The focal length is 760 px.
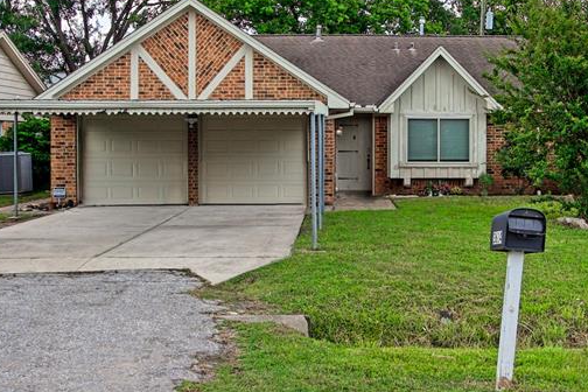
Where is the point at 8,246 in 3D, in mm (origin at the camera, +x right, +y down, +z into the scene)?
(-4010, 710, 11193)

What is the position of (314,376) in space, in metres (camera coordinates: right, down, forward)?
(0.14, 1.19, 5.10)

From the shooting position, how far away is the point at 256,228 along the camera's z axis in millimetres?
13165

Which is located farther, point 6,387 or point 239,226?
point 239,226

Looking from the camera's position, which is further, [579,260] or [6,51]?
[6,51]

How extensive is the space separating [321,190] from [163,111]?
3.02 meters

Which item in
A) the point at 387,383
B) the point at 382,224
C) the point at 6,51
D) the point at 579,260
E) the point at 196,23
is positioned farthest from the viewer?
the point at 6,51

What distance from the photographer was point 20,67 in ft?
76.3

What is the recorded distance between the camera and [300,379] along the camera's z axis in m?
5.03

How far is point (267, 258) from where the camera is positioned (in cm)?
990

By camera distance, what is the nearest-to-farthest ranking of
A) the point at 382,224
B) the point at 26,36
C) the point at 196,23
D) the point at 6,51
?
the point at 382,224
the point at 196,23
the point at 6,51
the point at 26,36

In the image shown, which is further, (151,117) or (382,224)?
(151,117)

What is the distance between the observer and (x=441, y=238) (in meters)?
11.1

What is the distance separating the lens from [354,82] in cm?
1974

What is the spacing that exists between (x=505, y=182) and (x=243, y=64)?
23.7ft

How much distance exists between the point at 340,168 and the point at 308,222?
5.87 metres

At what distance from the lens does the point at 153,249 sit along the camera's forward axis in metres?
10.9

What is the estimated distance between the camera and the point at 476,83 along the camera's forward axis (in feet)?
60.5

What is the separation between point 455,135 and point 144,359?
46.0 ft

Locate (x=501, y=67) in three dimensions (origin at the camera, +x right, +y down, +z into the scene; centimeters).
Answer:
(353, -220, 1272)

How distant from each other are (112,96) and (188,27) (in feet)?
7.20

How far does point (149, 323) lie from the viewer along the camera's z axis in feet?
22.1

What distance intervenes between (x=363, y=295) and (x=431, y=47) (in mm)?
15236
